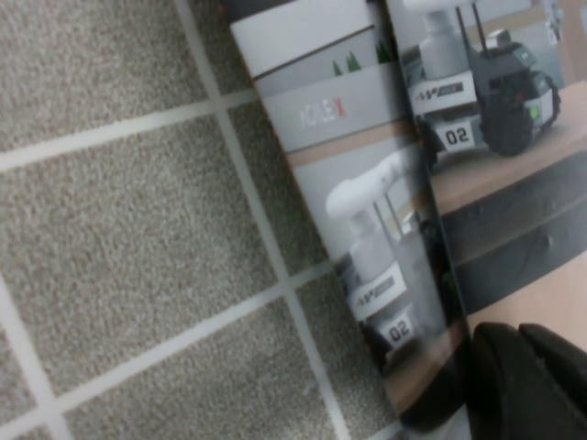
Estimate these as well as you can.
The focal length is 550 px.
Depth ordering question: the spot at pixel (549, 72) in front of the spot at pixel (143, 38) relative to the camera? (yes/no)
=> No
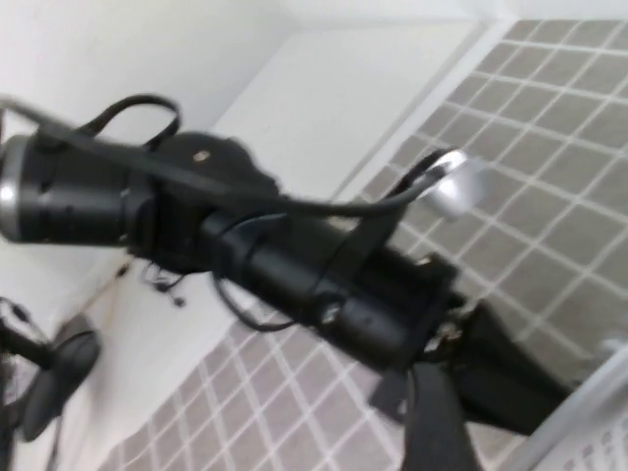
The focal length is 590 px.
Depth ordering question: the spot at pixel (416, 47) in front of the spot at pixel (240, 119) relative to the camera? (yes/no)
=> Yes
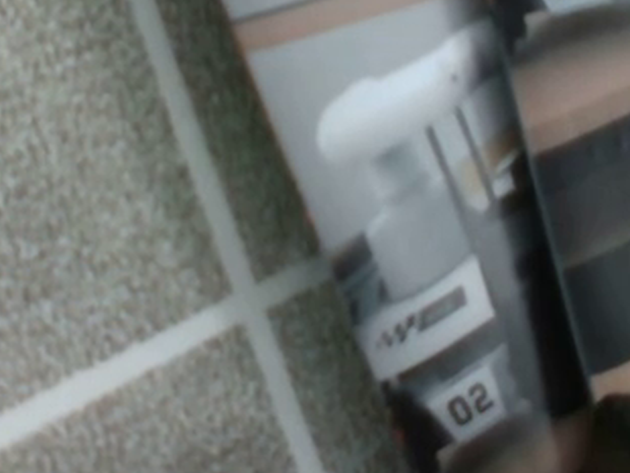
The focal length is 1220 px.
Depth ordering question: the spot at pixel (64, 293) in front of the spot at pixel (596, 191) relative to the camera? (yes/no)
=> Yes
